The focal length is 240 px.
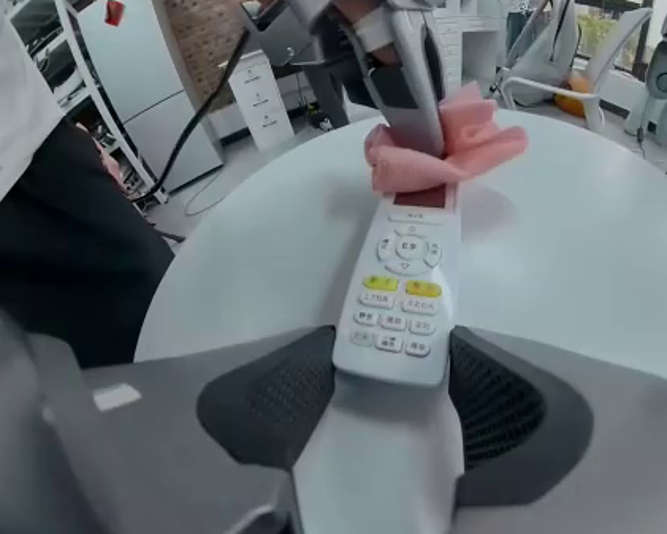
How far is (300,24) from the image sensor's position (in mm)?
98

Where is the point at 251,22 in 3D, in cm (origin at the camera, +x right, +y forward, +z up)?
(-6.7, 11.0, 15.4)

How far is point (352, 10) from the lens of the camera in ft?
0.27

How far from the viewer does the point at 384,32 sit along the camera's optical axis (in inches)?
3.28

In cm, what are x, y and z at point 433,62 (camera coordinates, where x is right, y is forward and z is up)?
(6.4, 11.9, 14.3)

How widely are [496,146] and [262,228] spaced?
0.20 metres

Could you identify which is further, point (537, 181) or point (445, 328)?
point (537, 181)

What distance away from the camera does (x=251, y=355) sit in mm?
80

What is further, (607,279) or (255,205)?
(255,205)

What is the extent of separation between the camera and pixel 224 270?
0.650 ft

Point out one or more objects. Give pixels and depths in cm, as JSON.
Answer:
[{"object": "remote", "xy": [403, 289], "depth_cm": 10.3}, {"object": "table", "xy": [602, 238], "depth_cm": 10.2}]

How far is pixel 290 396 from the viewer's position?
0.08 m

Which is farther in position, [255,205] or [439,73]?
[255,205]

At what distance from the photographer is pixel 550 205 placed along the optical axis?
0.13 meters

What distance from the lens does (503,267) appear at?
4.86 inches

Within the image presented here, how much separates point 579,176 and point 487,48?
2.97 meters

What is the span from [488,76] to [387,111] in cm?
306.2

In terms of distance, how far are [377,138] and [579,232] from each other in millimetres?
164
